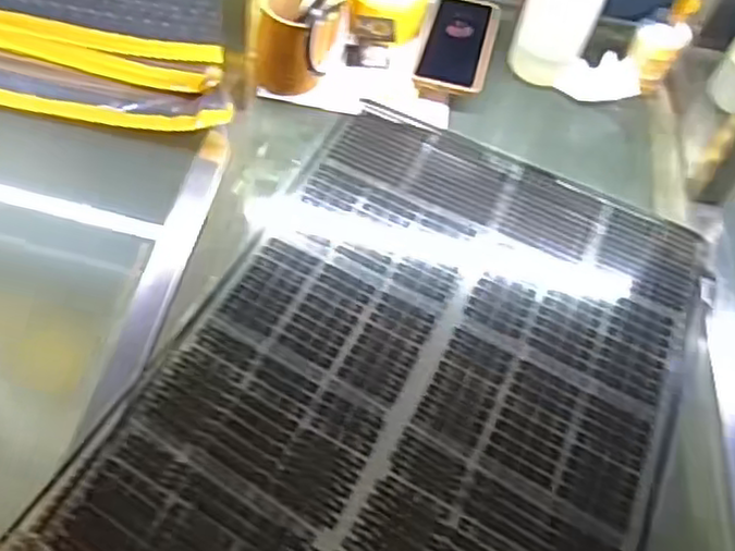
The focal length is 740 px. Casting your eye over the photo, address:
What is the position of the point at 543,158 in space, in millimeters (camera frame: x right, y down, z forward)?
(208, -144, 905)

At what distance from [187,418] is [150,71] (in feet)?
1.35

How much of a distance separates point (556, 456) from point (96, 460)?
35.9 centimetres

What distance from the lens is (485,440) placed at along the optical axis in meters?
0.63

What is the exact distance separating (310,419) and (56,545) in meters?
0.21

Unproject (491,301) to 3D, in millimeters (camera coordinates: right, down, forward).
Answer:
(110, 20, 708)

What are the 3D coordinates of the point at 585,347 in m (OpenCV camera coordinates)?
(0.187, 0.059, 0.694)

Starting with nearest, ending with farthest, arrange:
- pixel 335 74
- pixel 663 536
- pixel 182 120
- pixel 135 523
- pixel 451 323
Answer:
pixel 135 523, pixel 663 536, pixel 451 323, pixel 182 120, pixel 335 74

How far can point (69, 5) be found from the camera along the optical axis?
859mm

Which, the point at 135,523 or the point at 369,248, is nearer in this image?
the point at 135,523

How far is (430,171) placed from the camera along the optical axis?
789 mm

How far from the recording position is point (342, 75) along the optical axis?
0.83m

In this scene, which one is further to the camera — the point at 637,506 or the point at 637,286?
the point at 637,286

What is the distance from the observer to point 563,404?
0.66m

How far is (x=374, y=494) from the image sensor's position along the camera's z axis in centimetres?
59.0

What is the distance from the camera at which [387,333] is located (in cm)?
66.8

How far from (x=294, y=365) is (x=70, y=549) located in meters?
0.22

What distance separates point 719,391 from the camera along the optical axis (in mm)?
695

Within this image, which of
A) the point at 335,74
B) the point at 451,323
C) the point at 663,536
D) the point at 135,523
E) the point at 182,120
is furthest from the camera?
the point at 335,74

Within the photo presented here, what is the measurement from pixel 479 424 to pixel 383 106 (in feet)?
1.23

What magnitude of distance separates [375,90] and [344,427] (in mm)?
399

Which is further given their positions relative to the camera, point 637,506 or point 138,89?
point 138,89

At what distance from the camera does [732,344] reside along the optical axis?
0.72 metres
